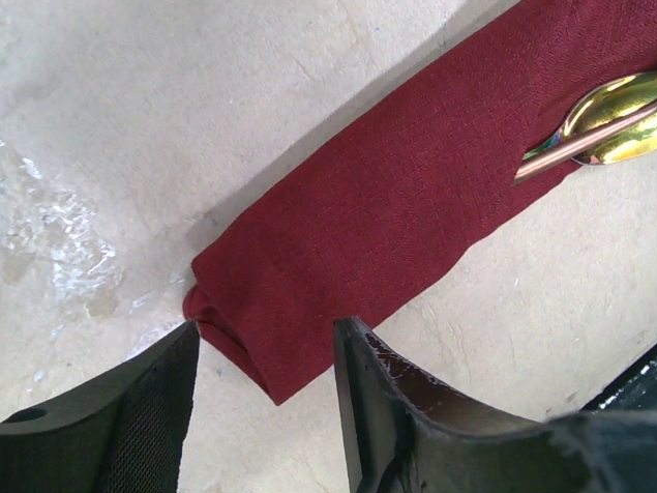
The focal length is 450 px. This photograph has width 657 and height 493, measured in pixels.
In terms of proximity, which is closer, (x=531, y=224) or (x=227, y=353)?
(x=227, y=353)

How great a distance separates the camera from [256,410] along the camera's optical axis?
0.768 feet

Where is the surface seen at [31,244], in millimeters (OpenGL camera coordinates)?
(-119, 1, -169)

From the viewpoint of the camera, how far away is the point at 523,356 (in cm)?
29.1

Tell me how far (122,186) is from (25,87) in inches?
1.88

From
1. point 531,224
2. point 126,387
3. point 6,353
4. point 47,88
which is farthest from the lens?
point 531,224

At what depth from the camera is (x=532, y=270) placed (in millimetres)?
268

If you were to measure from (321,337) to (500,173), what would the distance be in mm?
106

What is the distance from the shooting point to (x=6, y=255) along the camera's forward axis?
16.7 centimetres

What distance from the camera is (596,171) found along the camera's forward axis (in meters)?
0.259

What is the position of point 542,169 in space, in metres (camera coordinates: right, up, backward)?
(0.102, 0.037, -0.221)

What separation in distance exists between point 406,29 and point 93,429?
0.190 metres

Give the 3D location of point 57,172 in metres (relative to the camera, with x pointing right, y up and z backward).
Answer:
(-0.105, 0.029, -0.164)

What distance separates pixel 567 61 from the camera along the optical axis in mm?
194

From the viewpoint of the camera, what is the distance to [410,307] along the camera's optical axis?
24.6 centimetres

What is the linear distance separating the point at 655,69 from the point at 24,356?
0.318m

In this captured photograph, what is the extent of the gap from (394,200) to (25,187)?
0.479ft

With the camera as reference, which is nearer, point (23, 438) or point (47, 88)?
point (23, 438)

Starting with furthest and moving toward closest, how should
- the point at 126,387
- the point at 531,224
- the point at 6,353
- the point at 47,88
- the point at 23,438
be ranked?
the point at 531,224, the point at 6,353, the point at 47,88, the point at 126,387, the point at 23,438

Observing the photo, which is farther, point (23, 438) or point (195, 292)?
point (195, 292)

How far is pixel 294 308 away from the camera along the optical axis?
186mm

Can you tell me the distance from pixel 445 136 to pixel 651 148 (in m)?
0.124

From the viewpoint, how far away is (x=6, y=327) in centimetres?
17.6
